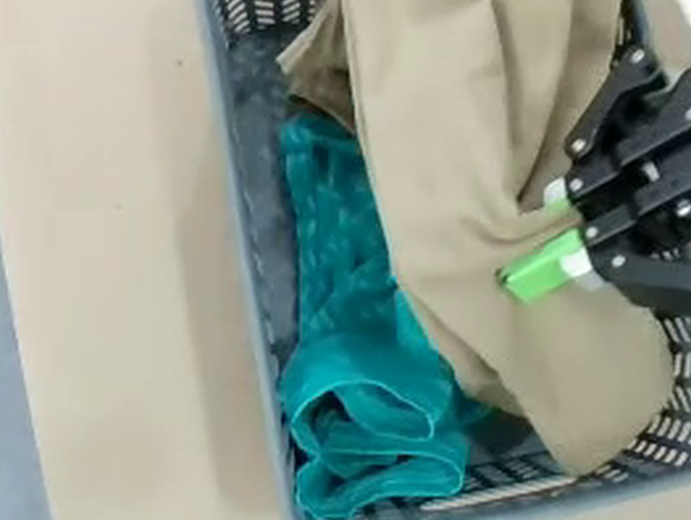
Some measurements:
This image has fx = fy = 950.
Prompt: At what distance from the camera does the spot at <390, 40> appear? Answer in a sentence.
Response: The distance from the camera to the spot at <390, 40> is 40.1 cm.

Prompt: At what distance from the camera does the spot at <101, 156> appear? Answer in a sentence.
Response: The distance from the camera to the spot at <101, 156> is 55.4 cm.

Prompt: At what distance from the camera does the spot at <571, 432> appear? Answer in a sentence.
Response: The distance from the camera to the spot at <571, 432> is 43.3 cm.

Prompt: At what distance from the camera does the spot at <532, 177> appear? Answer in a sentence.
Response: The distance from the camera to the spot at <532, 177> is 43.5 cm.

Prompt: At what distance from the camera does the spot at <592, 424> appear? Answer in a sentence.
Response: The distance from the camera to the spot at <592, 424> is 43.6 cm.

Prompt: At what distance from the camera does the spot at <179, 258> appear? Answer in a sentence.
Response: The distance from the camera to the spot at <179, 258> is 55.3 cm.

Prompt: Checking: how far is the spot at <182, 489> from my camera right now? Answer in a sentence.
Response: The spot at <182, 489> lies at roughly 54.0 cm from the camera.

